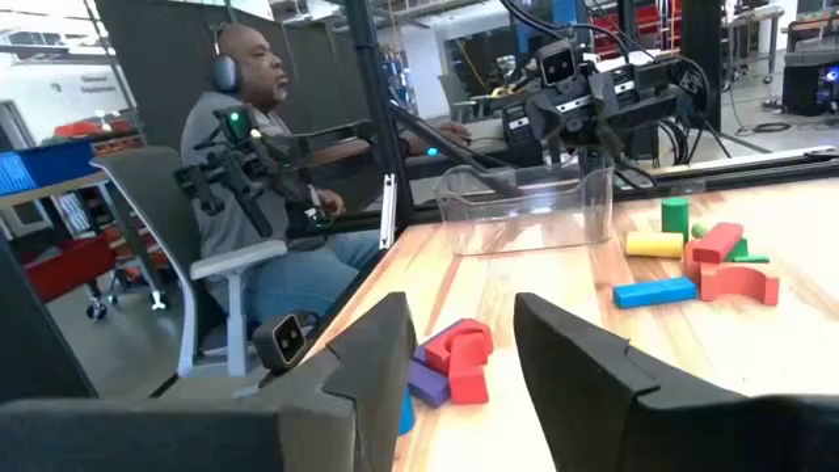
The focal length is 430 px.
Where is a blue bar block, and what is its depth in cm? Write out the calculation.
Position in the image: (669, 290)
Endpoints: (614, 298), (695, 287)
Span in pixels = sqrt((695 - 614)**2 + (298 - 287)**2) = 82 px
Real span ~ 7.8 cm
Distance = focal length * real span / span in pixels = 430 * 7.8 / 82 = 40.9 cm
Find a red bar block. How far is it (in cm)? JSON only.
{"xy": [721, 240], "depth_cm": 44.1}
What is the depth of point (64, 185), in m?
1.79
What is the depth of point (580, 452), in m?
0.07
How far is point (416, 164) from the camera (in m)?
0.87
